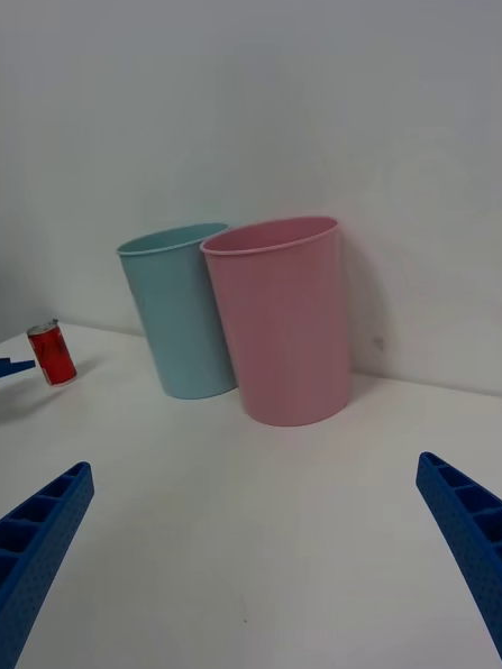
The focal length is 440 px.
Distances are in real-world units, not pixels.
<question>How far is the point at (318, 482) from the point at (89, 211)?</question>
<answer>67.6 cm</answer>
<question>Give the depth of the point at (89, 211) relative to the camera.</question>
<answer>84.8 cm</answer>
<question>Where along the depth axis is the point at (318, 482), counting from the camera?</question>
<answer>43.8 cm</answer>
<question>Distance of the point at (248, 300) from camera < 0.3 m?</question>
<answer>No</answer>
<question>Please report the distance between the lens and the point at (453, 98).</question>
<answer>42.8 cm</answer>
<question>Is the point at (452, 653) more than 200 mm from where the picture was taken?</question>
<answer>Yes</answer>
